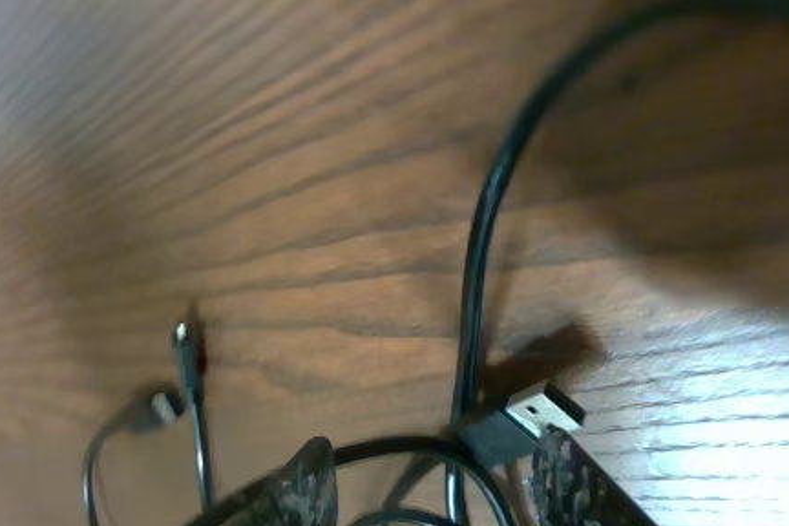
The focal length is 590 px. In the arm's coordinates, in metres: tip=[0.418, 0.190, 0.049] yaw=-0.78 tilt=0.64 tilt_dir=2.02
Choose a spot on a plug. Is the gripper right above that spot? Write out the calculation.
Plug: pixel (497, 431)
Where the gripper would land: (525, 414)
Offset right in the picture ~ -0.008 m
Offset up in the picture ~ -0.008 m
Picture right, in the arm's axes = (cos(yaw), sin(yaw)) = (cos(-0.78), sin(-0.78)) = (0.711, -0.703)
Picture up, in the arm's axes = (-sin(yaw), cos(yaw)) = (0.703, 0.711)
Move = offset right * picture right + offset up * picture up = -0.008 * (0.711, -0.703) + (-0.008) * (0.703, 0.711) = (-0.011, 0.000) m
Goal = tip + move = (0.418, 0.190) + (-0.011, 0.000) = (0.407, 0.190) m
Distance to move = sqrt((-0.011)**2 + 0.000**2) = 0.011 m
Lined up (within 0.02 m)? 0.011 < 0.02, so yes
